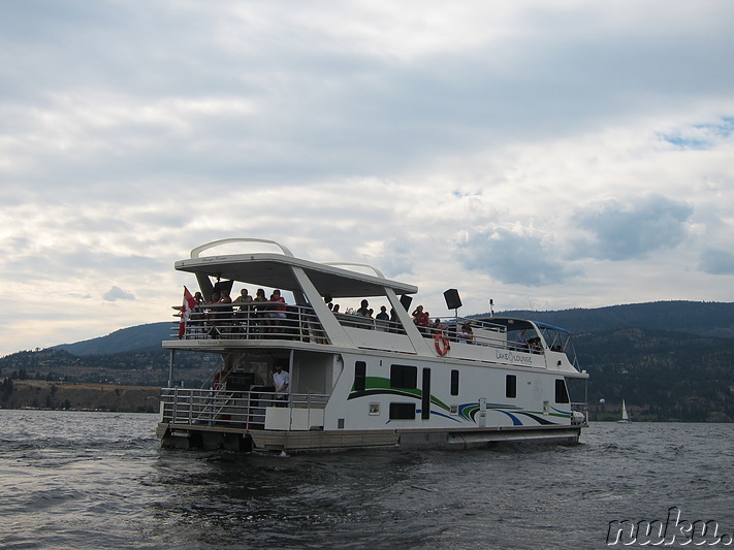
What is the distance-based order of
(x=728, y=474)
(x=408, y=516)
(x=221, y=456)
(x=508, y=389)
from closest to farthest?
(x=408, y=516) → (x=221, y=456) → (x=728, y=474) → (x=508, y=389)

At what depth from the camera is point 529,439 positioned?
2708cm

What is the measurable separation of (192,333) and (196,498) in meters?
7.51

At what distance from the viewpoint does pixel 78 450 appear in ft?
69.5

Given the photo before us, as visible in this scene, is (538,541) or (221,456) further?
(221,456)

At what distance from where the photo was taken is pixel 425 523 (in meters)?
12.1

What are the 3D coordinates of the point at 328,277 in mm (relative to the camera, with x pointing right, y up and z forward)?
(-1054, -62, 21177)

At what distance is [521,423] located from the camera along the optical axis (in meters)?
26.7

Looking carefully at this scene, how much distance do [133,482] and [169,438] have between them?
17.3 ft

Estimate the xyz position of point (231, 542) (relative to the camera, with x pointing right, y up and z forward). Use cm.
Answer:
(-180, -355, 1020)

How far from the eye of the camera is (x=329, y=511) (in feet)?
41.0

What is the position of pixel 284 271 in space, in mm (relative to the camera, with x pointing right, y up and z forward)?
(-2213, 79, 20572)

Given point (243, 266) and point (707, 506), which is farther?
point (243, 266)

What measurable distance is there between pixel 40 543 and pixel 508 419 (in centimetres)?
1854

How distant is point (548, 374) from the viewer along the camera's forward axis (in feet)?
93.3

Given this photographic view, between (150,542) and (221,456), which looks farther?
(221,456)

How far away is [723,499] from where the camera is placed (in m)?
16.0

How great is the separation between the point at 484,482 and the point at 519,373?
33.6 feet

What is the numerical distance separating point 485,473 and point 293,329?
5.95m

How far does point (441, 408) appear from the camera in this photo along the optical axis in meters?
23.0

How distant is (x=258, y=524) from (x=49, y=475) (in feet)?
21.3

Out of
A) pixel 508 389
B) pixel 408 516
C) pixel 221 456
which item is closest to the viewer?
pixel 408 516

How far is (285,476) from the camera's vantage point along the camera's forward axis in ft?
51.6
